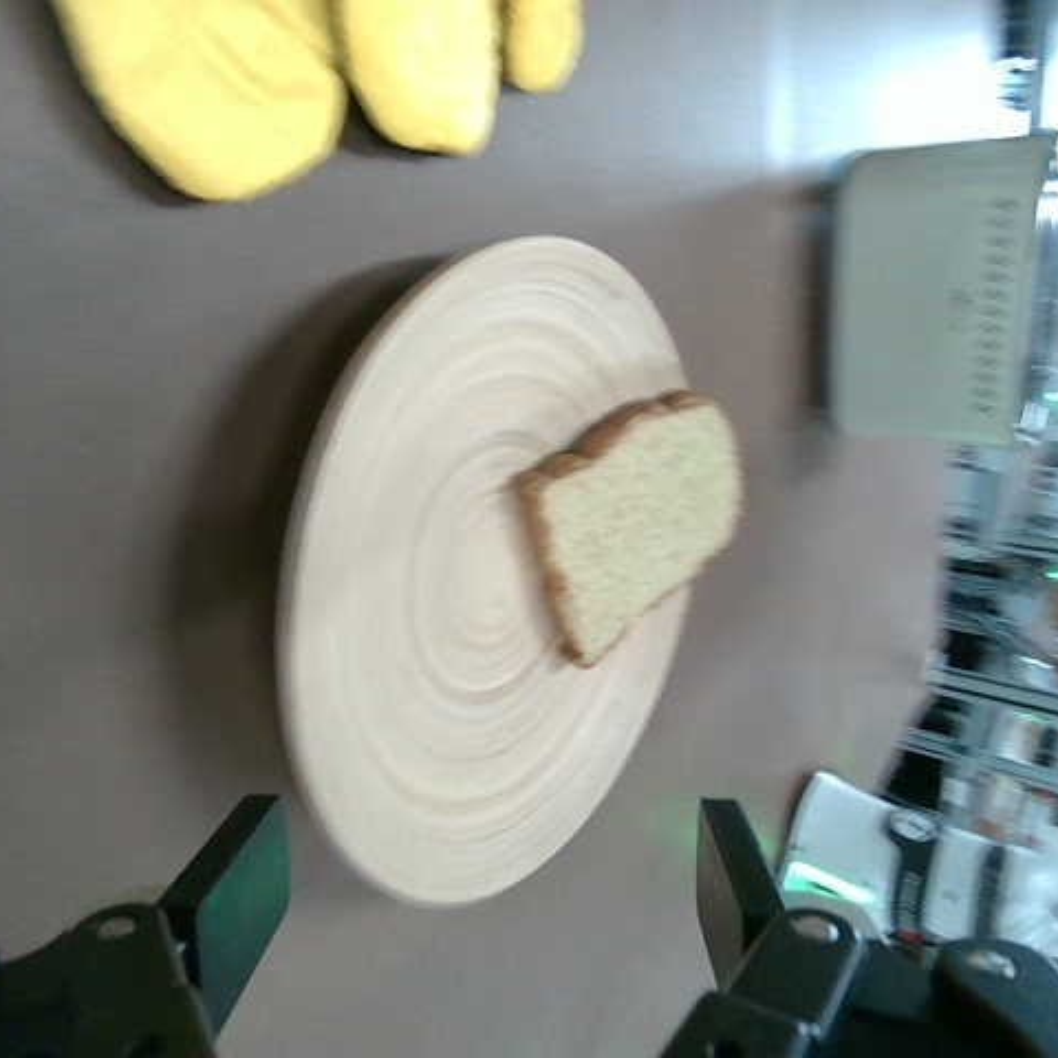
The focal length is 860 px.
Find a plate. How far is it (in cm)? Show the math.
Location: (450, 662)
Endpoints: (482, 250), (482, 898)
Span in pixels = 898 - 250 = 648 px
True span ≈ 28.4 cm
Distance from the camera = focal length · true span / span in pixels = 860 · 28.4 / 648 = 37.7 cm
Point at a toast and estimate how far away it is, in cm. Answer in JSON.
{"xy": [638, 525], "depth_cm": 45.5}
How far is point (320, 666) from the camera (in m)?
0.310
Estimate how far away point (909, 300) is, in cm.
70.1
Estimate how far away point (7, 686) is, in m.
0.250
